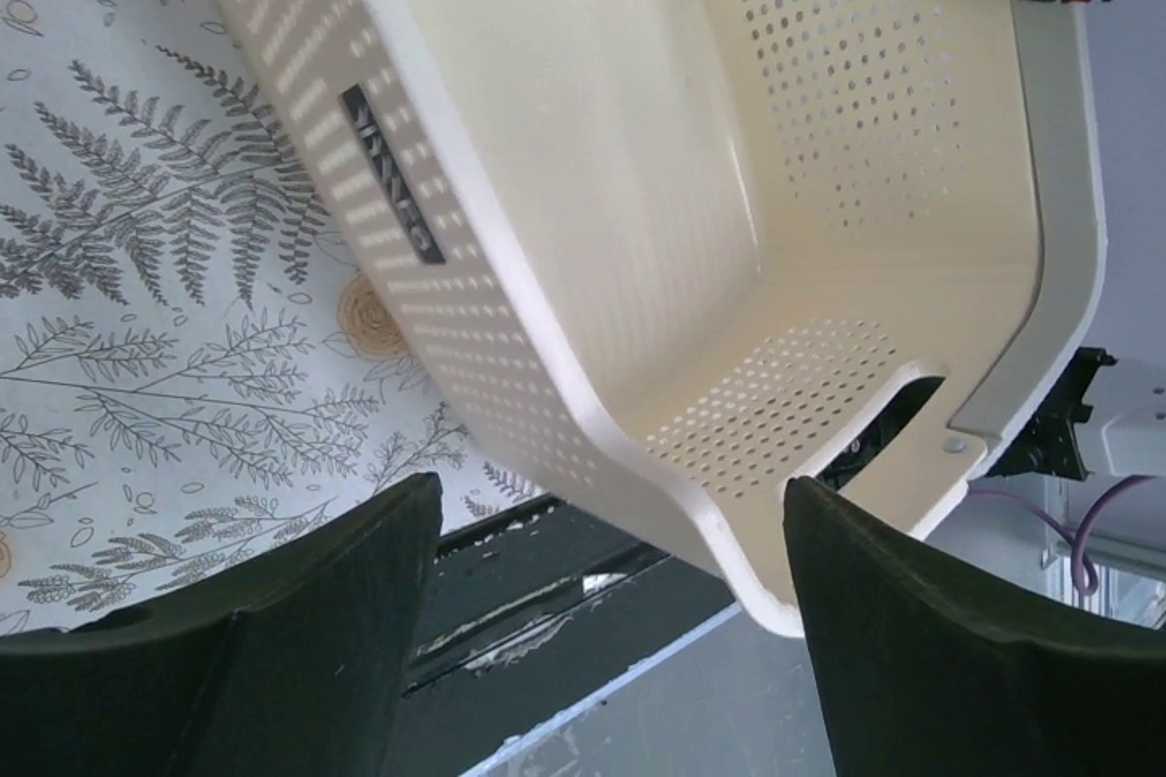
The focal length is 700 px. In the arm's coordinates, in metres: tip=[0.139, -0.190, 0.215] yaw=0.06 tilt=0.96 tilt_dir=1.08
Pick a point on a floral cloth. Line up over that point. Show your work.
Floral cloth: at (188, 400)
Going straight down, the gripper lands at: (343, 401)
Offset right in the picture ≈ -0.060 m
Offset up in the picture ≈ 0.005 m
Picture right, in the arm's axes = (cos(yaw), sin(yaw)) = (cos(0.06), sin(0.06)) = (0.998, 0.060)
Picture up, in the arm's axes = (-sin(yaw), cos(yaw)) = (-0.060, 0.998)
Move = offset right · picture right + offset up · picture up = -0.060 · (0.998, 0.060) + 0.005 · (-0.060, 0.998) = (-0.060, 0.001) m
Goal = tip + move = (0.139, -0.190) + (-0.060, 0.001) = (0.079, -0.189) m
Distance to move = √((-0.060)² + 0.001²) = 0.060 m
Lined up before moving (within 0.02 m)? 0.060 ≥ 0.02, so no
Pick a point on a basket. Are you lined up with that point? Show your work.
Basket: at (713, 214)
Going straight down, the gripper lands at: (343, 401)
Offset right in the picture ≈ 0.221 m
Offset up in the picture ≈ 0.103 m
Picture right, in the arm's axes = (cos(yaw), sin(yaw)) = (cos(0.06), sin(0.06)) = (0.998, 0.060)
Picture up, in the arm's axes = (-sin(yaw), cos(yaw)) = (-0.060, 0.998)
Move = offset right · picture right + offset up · picture up = 0.221 · (0.998, 0.060) + 0.103 · (-0.060, 0.998) = (0.214, 0.116) m
Goal = tip + move = (0.139, -0.190) + (0.214, 0.116) = (0.353, -0.074) m
Distance to move = √(0.214² + 0.116²) = 0.243 m
Lined up (within 0.02 m)? 0.243 ≥ 0.02, so no
